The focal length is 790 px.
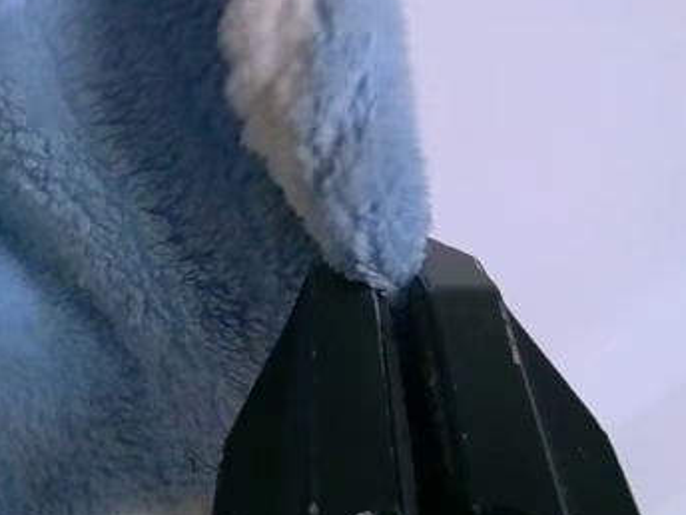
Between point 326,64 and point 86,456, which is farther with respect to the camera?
point 86,456

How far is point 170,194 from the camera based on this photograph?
9.4 cm

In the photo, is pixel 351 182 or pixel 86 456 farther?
pixel 86 456

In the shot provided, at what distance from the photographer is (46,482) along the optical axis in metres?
0.103

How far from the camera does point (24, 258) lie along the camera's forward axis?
104 millimetres

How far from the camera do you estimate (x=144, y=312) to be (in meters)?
0.098

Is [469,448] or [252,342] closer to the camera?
[469,448]

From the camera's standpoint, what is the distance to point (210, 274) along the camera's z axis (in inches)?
3.70

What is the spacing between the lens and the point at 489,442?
0.218 ft

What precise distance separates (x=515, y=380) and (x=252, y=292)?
3.4cm

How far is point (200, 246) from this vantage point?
0.094 metres

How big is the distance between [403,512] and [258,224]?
39 millimetres

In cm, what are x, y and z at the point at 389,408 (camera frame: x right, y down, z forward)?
(0.4, 1.3, 6.9)

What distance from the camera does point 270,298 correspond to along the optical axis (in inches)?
3.58

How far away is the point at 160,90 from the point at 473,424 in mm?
53

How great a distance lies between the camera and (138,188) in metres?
0.095

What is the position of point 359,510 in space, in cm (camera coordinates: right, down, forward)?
(0.1, 1.9, 6.1)

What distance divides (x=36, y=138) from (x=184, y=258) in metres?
0.024

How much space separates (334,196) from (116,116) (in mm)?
34

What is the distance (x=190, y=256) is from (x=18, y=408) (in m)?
0.033

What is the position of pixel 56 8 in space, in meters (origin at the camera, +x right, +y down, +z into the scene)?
(-0.034, -0.030, 0.092)
